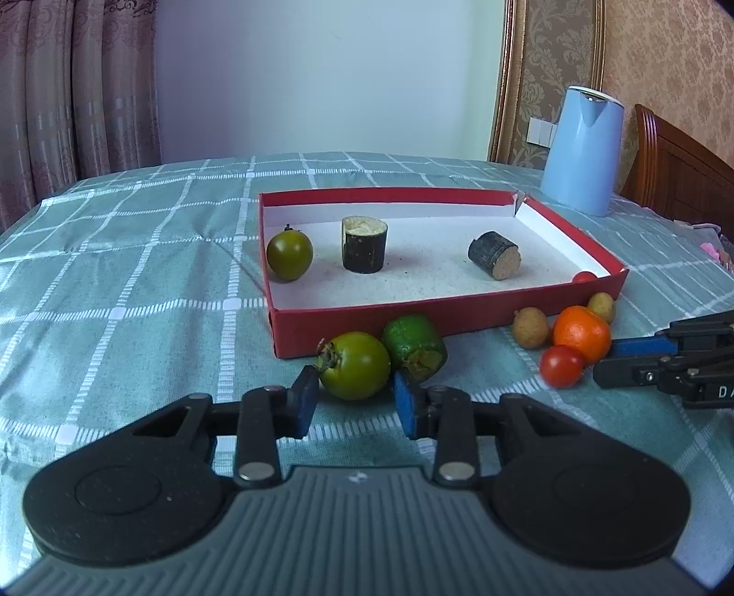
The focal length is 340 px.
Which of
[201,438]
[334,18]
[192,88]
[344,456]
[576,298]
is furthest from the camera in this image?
[192,88]

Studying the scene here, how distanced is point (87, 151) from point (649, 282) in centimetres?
126.5

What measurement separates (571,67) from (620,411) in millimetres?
1213

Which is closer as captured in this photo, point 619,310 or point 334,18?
point 619,310

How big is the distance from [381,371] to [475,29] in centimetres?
122.9

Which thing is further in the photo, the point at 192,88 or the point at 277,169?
the point at 192,88

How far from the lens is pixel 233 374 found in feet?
0.563

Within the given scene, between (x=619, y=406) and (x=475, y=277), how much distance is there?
15.7 cm

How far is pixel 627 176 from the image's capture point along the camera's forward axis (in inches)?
39.75

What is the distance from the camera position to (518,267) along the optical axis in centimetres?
27.4

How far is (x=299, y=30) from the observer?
2.914 feet

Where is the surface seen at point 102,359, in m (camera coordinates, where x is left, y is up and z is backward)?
(0.157, -0.042, -0.164)

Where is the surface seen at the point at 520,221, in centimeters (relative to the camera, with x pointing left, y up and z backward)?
(-20.8, 8.9, -39.7)

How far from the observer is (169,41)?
856mm

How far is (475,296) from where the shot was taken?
193mm

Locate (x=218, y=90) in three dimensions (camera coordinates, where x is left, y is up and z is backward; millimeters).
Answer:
(498, 713, -993)

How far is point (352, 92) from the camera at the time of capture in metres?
1.018

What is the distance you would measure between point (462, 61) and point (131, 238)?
113.0cm

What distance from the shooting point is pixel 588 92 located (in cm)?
42.4

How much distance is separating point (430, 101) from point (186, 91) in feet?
2.879

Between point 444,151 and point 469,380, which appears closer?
point 469,380

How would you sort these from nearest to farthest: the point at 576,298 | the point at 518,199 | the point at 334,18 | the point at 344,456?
the point at 344,456 → the point at 576,298 → the point at 518,199 → the point at 334,18

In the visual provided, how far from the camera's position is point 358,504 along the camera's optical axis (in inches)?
2.06
